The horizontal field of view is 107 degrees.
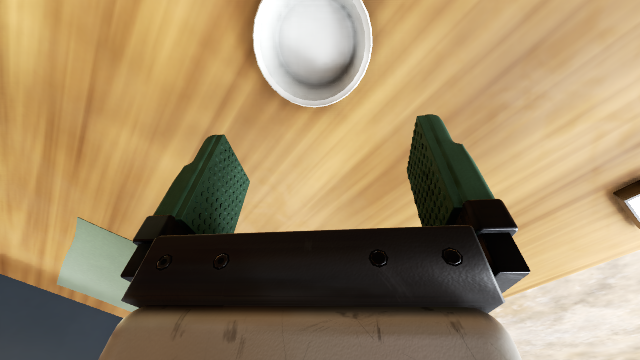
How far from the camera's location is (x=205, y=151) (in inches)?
4.47

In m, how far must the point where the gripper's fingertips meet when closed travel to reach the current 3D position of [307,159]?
0.08

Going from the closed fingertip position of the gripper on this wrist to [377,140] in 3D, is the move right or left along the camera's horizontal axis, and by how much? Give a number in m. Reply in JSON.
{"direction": "right", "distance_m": 0.047}

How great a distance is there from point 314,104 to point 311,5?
0.06 metres

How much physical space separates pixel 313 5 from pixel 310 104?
0.06 m

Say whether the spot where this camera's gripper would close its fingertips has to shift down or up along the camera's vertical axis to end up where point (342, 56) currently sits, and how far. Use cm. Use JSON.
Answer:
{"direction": "up", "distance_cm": 6.8}

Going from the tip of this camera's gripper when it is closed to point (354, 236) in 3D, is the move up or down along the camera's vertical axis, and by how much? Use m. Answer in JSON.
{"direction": "down", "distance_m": 0.030}

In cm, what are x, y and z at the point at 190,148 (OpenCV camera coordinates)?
(-11.7, -2.8, 21.4)

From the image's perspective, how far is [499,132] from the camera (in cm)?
18.3

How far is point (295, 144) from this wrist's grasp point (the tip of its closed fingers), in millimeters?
77

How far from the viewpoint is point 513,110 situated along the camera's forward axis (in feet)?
0.57

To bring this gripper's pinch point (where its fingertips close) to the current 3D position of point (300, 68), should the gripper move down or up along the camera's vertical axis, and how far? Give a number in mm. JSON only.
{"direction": "up", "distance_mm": 63}

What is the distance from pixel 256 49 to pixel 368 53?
0.07 m

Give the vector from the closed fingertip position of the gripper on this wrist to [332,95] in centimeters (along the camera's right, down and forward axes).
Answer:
(0.8, -4.1, 2.6)

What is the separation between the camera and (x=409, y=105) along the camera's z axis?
6.96 inches

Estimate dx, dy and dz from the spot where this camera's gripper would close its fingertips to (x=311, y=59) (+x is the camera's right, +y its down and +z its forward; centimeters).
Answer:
(-0.6, -6.8, 3.2)

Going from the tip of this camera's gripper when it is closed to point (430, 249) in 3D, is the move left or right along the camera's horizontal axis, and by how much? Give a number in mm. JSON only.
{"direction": "right", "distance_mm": 28}

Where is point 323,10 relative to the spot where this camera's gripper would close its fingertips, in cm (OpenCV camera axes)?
(0.2, -9.0, 1.5)

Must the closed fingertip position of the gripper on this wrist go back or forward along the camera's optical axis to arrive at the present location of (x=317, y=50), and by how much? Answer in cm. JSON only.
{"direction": "forward", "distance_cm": 2.8}

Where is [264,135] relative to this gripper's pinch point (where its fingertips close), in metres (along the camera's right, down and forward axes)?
(-0.047, -0.023, 0.070)
